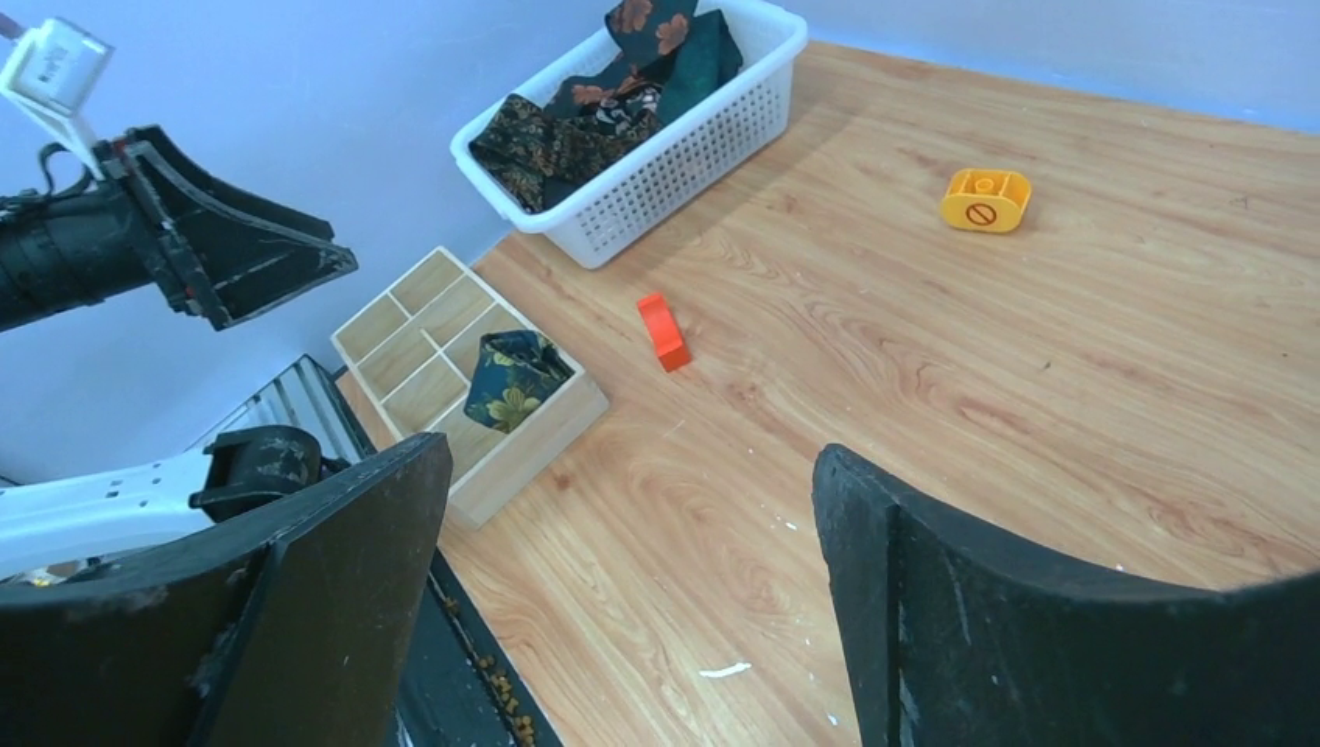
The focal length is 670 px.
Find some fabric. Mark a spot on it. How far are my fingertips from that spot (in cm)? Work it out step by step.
Where the fingertips would meet: at (626, 450), depth: about 14.9 cm
Fabric: at (520, 374), depth: about 53.7 cm
Forward = object depth - fingertip depth = 53.7 - 14.9 = 38.8 cm
Right of the fingertips: about -10.0 cm
Down from the fingertips: about -1.4 cm
Total distance = sqrt(forward^2 + right^2 + down^2) = sqrt(38.8^2 + (-10.0)^2 + (-1.4)^2) = 40.1 cm
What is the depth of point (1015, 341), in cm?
49.2
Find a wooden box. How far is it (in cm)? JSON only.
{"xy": [410, 341], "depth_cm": 70.5}
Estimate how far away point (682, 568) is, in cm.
48.3
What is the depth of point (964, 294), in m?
0.533
